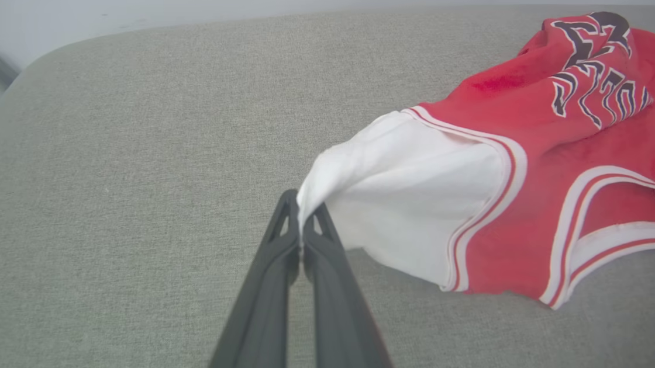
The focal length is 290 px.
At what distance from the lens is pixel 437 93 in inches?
11.11

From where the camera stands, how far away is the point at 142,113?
10.64 inches

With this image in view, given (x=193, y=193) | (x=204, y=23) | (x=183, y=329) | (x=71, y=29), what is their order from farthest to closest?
(x=71, y=29), (x=204, y=23), (x=193, y=193), (x=183, y=329)

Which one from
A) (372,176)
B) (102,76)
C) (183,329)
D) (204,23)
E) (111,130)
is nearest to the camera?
(372,176)

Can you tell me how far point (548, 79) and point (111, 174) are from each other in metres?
0.362

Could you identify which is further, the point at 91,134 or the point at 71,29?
the point at 71,29

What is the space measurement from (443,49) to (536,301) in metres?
0.263

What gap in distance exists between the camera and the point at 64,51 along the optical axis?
0.347 meters

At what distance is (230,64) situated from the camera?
1.016ft

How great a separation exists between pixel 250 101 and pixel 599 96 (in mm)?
299

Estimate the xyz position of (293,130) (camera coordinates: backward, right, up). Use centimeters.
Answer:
(-25.7, -3.0, 4.8)

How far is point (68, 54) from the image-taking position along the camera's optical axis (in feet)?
1.123

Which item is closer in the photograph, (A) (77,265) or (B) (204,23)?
(A) (77,265)

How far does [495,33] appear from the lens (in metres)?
0.346

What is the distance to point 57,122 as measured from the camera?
27.0 centimetres

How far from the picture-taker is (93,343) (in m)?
0.177

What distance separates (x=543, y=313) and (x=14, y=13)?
0.879 m

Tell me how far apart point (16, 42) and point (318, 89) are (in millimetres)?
693

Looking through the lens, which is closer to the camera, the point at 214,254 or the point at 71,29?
the point at 214,254

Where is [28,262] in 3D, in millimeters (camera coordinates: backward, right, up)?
(-200, -229, -61)

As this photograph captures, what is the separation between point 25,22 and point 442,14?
0.745m

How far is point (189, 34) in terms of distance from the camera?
35.2cm

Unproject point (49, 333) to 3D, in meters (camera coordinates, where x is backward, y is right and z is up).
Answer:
(-0.178, -0.189, -0.102)
